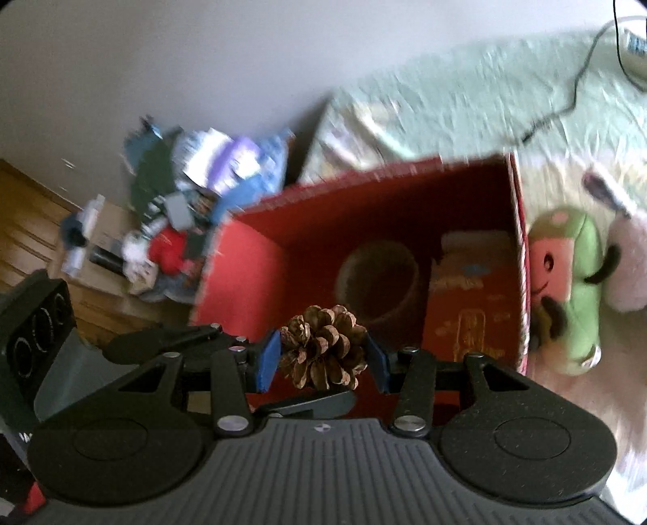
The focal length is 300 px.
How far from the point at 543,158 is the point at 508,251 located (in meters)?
0.148

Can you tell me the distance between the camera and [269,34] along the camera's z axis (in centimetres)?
47.1

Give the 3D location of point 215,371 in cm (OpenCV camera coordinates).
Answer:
(-3.0, 3.0, 7.5)

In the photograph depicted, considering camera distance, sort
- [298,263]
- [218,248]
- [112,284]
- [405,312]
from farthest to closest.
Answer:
[112,284] → [298,263] → [218,248] → [405,312]

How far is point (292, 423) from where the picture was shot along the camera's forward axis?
0.057 metres

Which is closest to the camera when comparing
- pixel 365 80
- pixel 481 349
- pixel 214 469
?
pixel 214 469

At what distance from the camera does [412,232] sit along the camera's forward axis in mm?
269

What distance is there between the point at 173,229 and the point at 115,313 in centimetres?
191.0

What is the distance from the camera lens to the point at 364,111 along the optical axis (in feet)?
1.534

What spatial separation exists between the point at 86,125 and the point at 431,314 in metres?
1.309

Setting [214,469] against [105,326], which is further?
[105,326]

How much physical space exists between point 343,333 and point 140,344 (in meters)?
0.132

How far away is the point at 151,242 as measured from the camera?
28.02 inches

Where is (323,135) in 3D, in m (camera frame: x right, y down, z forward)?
(-0.002, -0.226, 0.511)

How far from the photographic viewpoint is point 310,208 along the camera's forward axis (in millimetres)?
269

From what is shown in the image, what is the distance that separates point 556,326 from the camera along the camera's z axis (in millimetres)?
162

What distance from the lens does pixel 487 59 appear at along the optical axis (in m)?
0.359

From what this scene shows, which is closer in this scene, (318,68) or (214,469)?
(214,469)

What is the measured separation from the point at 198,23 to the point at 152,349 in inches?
25.59

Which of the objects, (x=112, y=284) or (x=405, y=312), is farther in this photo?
(x=112, y=284)

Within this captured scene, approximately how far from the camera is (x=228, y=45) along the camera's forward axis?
503 mm

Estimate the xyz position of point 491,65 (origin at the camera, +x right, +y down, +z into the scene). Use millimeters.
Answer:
(266, -312, 349)

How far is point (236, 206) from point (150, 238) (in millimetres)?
350
